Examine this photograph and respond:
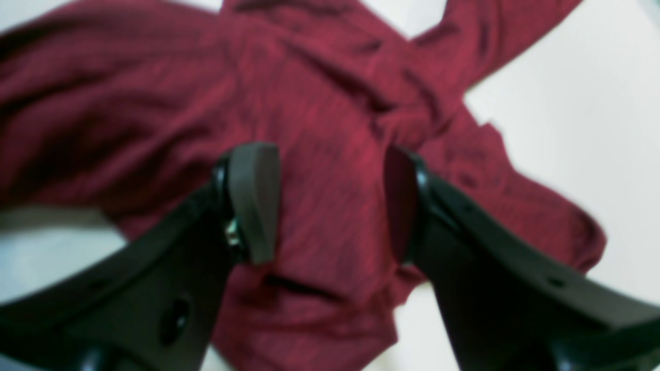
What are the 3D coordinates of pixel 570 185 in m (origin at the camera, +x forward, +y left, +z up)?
(0.218, -0.186, 0.001)

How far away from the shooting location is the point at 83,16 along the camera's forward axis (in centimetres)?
15.5

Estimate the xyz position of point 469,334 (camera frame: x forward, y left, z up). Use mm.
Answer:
(69, -34, -36)

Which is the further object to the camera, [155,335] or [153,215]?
[153,215]

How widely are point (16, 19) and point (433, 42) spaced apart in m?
0.26

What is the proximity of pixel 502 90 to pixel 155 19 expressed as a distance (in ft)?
0.79

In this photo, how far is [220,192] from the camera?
3.30 inches

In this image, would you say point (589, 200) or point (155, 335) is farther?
point (589, 200)

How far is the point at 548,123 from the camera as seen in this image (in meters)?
0.22

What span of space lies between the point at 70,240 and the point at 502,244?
20.3cm

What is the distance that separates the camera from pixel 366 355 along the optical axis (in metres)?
0.17

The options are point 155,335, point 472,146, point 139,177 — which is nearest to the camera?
point 155,335

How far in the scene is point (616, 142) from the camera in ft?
0.76

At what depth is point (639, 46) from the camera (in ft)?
0.83

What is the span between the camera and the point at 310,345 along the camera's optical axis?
16.5 centimetres

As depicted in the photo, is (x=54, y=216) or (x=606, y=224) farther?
(x=606, y=224)

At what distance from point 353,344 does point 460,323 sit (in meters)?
0.11

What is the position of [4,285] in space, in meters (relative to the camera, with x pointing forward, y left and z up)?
(0.145, 0.171, -0.053)

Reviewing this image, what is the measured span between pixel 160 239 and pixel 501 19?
27.6 centimetres

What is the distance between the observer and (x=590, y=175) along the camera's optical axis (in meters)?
0.22

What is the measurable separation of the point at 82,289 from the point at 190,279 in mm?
24

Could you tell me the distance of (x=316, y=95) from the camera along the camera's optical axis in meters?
0.19

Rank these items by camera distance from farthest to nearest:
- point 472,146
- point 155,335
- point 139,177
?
point 472,146 → point 139,177 → point 155,335
